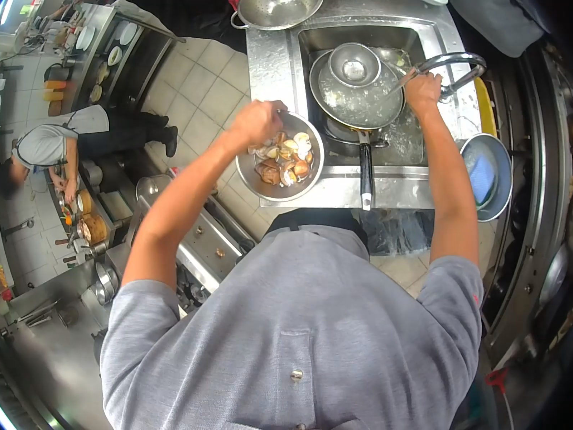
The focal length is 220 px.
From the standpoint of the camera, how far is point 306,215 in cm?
119.1

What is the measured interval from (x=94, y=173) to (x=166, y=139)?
73.2 cm

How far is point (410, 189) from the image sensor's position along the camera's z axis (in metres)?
0.502

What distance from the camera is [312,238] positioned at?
18.75 inches

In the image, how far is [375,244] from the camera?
92.3 centimetres

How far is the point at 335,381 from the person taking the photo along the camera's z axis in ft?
0.545

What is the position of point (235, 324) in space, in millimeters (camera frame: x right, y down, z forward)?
(-59, 130, 235)

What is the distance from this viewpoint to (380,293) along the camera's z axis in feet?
1.014

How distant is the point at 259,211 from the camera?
1616 millimetres

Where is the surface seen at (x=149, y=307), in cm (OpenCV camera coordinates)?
(-15.9, 11.1, 20.6)

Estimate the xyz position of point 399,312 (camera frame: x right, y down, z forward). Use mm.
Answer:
(156, 131, 250)

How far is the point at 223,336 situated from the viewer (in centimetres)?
21.1

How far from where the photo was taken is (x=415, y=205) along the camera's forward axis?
0.508 m

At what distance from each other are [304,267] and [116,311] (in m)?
0.304

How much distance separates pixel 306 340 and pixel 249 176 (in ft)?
1.438

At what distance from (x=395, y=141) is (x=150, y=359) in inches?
30.55

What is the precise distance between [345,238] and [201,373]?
48.4cm
